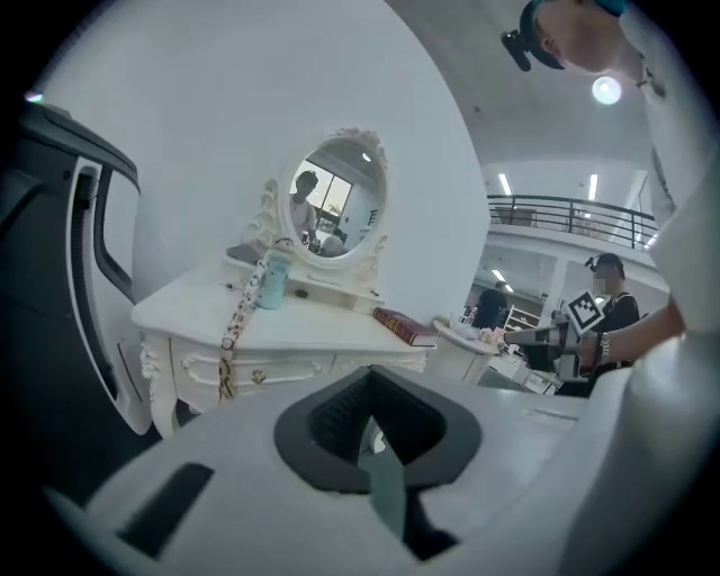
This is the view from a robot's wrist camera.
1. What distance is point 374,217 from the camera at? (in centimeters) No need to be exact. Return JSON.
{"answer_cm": 85}
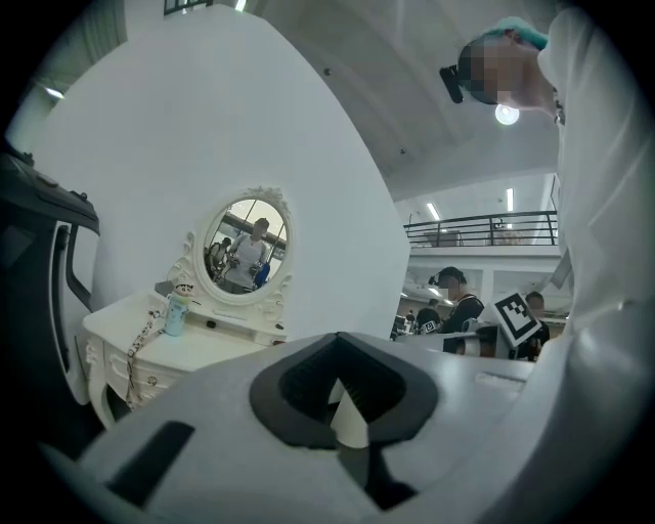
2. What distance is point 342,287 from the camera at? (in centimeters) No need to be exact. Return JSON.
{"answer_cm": 119}
